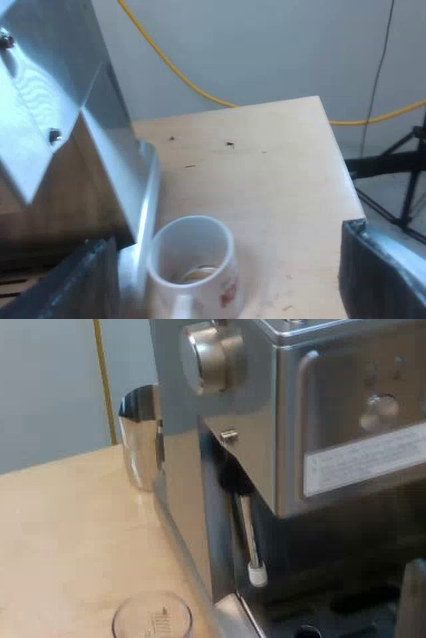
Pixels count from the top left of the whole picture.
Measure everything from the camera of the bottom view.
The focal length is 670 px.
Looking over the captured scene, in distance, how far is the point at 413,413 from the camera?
31.9 cm

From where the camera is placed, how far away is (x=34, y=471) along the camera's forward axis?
2.475ft

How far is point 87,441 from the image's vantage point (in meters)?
1.49

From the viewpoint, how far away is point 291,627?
49.4cm

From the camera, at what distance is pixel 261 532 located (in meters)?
0.49

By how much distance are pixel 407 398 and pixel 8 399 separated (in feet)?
3.83

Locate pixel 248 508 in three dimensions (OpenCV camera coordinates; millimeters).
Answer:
(24, 20, 460)

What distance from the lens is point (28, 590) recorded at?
61.3cm

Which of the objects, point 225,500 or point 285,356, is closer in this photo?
point 285,356

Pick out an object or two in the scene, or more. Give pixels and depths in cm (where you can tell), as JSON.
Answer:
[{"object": "small metal jug", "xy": [140, 434], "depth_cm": 67.5}, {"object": "clear measuring glass", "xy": [155, 629]}, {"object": "espresso machine", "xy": [344, 351], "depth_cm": 28.4}]

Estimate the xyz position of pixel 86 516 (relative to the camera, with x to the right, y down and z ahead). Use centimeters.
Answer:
(-13.0, 4.0, 68.8)

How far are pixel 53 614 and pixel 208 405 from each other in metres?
0.28

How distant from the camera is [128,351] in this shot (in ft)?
4.58

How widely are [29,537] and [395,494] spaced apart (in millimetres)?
355

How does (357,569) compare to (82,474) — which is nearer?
(357,569)

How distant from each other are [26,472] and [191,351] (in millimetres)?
454

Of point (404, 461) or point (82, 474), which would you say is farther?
point (82, 474)

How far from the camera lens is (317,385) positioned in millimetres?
290
